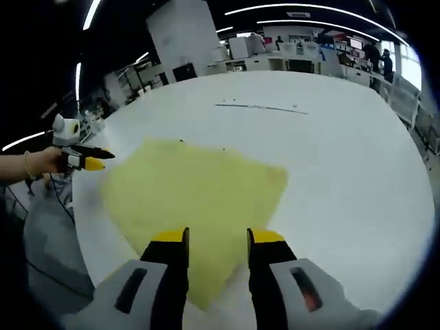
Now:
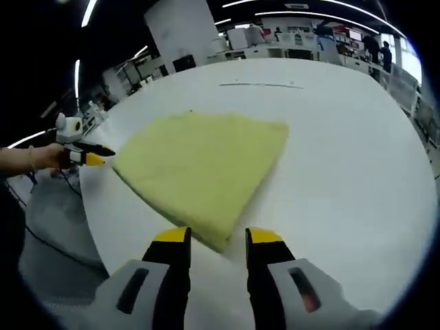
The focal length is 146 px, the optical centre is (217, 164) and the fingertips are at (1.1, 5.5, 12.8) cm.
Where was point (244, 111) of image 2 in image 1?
[239, 146]
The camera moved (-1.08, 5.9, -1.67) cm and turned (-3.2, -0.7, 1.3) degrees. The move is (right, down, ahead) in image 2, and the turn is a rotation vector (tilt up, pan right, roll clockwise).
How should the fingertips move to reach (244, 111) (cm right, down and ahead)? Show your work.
In image 1: (239, 146)
Lens distortion: too large to triangulate
Estimated depth ≈ 28.8 cm
Right of the camera ≈ 5.6 cm
Down from the camera ≈ -11.1 cm
Offset = (right, down, depth) - fingertips = (5.6, -11.1, 28.8) - (1.1, 5.5, 12.8) = (4.5, -16.6, 16.0) cm
If I closed now, would that point be between the fingertips? no
